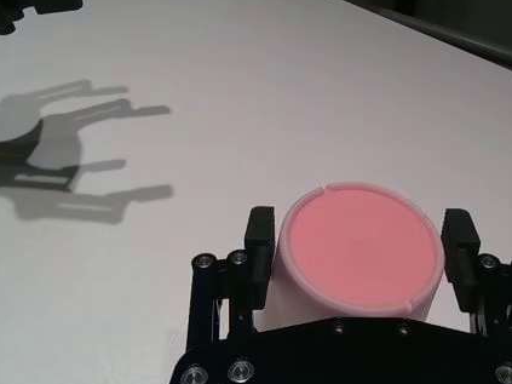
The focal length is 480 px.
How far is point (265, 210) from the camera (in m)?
0.17
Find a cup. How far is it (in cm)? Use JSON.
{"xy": [361, 257], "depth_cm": 14.8}
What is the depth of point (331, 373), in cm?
10.3
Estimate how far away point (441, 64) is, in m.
0.41
